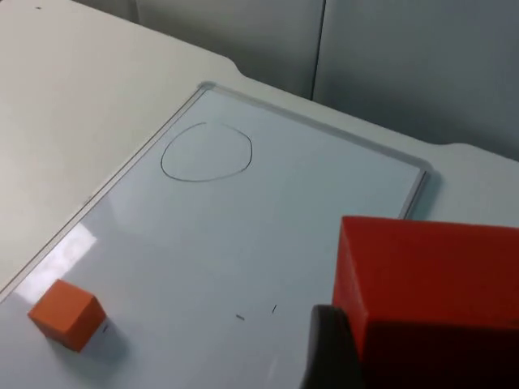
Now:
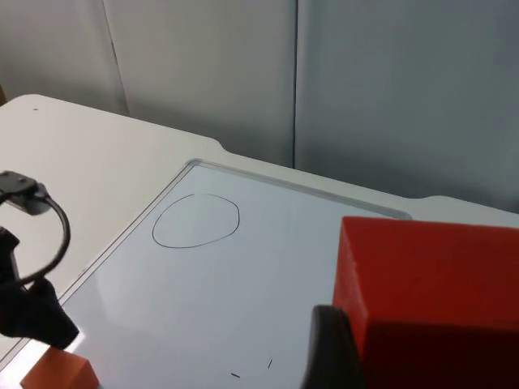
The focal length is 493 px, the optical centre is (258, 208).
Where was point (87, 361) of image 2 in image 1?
[93, 297]
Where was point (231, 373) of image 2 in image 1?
[236, 314]
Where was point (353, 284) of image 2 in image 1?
on the gripper
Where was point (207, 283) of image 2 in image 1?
[215, 222]
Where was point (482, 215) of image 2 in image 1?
[506, 170]
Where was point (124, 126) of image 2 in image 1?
[134, 35]
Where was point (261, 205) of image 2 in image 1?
[276, 141]
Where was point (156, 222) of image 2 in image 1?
[165, 151]
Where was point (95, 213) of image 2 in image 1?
[101, 135]
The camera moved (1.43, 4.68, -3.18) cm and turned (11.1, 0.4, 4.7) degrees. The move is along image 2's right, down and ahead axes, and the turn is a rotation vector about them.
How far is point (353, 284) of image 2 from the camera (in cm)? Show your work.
In image 1: it moves with the camera, so can't triangulate
Depth by eye: about 10.3 cm
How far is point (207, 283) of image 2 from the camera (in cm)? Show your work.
In image 1: (215, 222)
Lens distortion: small
Without the rotation = (215, 222) rotated by (-11.1, -0.4, -4.7) degrees = (216, 323)
Shift in y = 323 - 283 = 40 px
Pixels from centre = 323 - 208 = 115 px
Depth = (focal length * move down - pixels from centre * move ahead) / shift = (493 * 4.68 - 115 * (-3.18)) / 40 = (2307.24 - (-365.7)) / 40 = 2672.94 / 40 = 66.8 cm
